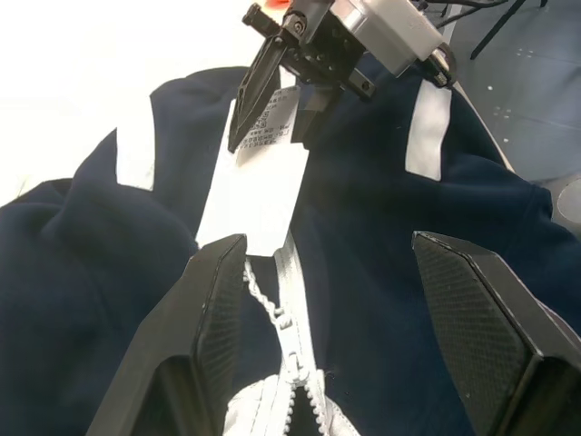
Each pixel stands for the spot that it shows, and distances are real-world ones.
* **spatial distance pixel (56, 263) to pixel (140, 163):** 85 millimeters
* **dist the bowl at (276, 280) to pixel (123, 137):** not in view
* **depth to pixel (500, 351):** 64 millimeters
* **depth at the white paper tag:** 227 millimeters
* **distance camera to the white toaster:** not found
